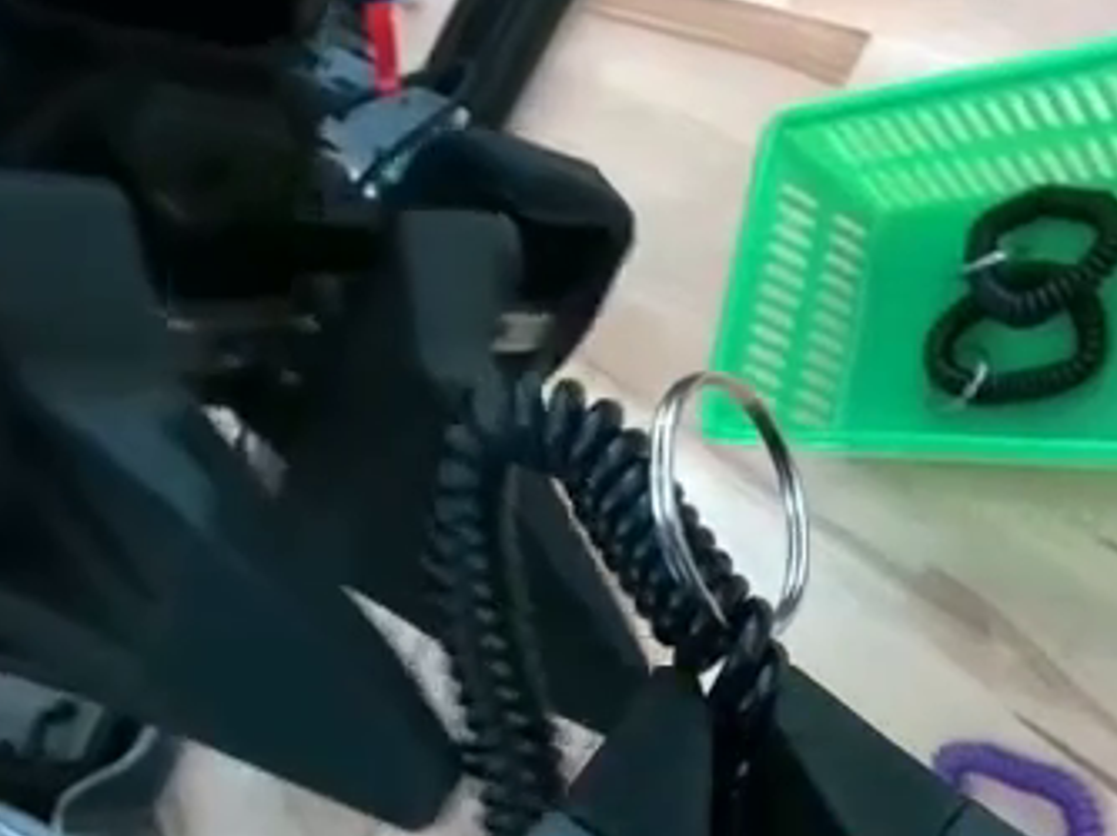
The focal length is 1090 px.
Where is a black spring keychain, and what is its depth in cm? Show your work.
Location: (1025, 292)
Endpoints: (1006, 402), (1051, 189)
Span in pixels = √((1051 − 1006)² + (402 − 189)²) = 218 px
Physical span ≈ 6.8 cm
Depth = focal length × physical span / span in pixels = 1090 × 6.8 / 218 = 34.0 cm
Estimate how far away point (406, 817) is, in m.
0.115
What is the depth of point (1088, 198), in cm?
32.5
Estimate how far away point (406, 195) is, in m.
0.184
